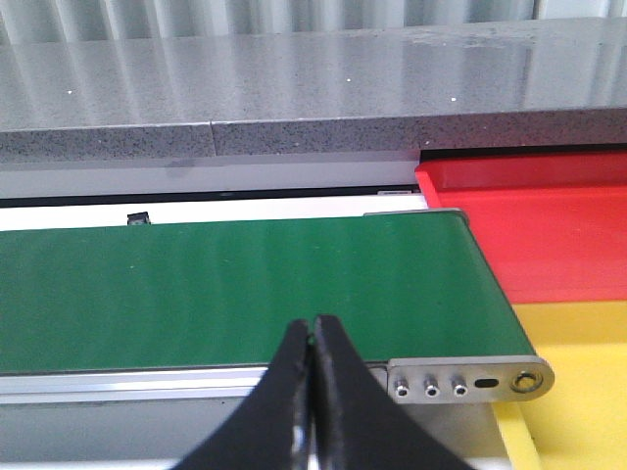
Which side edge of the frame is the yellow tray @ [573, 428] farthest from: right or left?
left
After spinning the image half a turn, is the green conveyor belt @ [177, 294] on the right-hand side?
yes
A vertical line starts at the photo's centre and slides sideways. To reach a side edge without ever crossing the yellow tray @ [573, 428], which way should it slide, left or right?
left
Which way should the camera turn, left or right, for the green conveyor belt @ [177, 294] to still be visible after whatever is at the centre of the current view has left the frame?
left
